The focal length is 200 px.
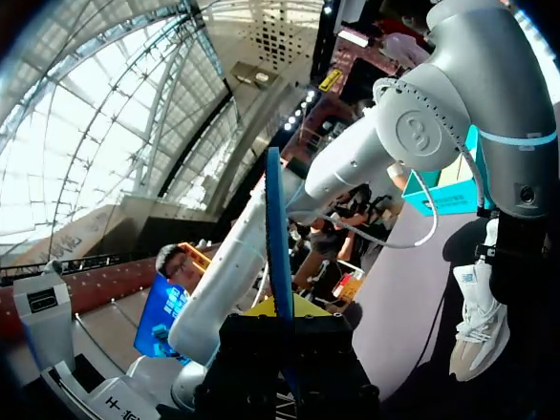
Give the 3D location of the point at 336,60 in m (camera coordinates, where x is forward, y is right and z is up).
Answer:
(4.878, 1.723, 4.760)

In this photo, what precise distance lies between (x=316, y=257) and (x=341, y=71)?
5.729 m

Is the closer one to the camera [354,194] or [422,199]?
[422,199]

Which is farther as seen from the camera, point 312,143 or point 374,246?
point 312,143

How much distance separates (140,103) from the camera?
3.146 m

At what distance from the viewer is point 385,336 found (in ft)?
1.608

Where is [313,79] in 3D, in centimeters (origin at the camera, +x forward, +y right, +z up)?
(552.7, 106.1, 429.1)

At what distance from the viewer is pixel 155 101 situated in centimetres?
351.3

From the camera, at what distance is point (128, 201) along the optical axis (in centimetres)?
381.0

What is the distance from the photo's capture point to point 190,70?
3.869 metres

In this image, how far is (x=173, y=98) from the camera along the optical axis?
393.4 cm

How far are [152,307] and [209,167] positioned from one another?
5786 mm

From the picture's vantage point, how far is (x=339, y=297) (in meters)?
1.794

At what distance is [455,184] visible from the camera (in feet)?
1.256

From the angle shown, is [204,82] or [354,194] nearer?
[354,194]

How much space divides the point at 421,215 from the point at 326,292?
204.8 centimetres

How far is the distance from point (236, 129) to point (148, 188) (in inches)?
137.52
